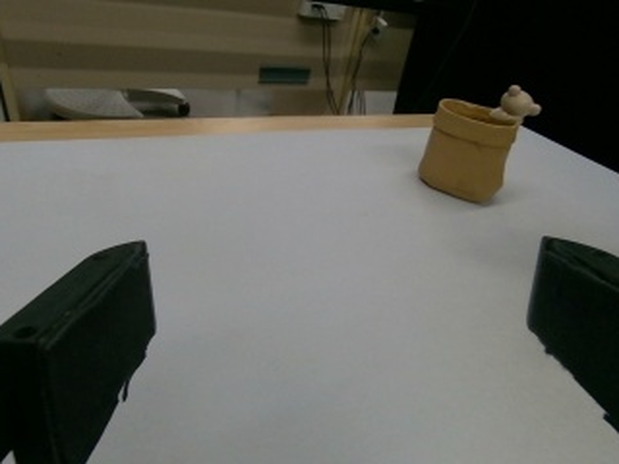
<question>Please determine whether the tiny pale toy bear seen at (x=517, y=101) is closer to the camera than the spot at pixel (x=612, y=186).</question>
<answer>yes</answer>
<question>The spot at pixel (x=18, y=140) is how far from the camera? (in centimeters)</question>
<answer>38.6</answer>
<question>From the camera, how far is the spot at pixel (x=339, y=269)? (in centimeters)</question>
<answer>29.2</answer>
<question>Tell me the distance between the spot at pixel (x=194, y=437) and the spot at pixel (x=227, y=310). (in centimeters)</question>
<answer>7.7</answer>
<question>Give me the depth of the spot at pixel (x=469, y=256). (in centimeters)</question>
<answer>33.5</answer>
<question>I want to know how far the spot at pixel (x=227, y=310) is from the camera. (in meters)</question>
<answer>0.242</answer>
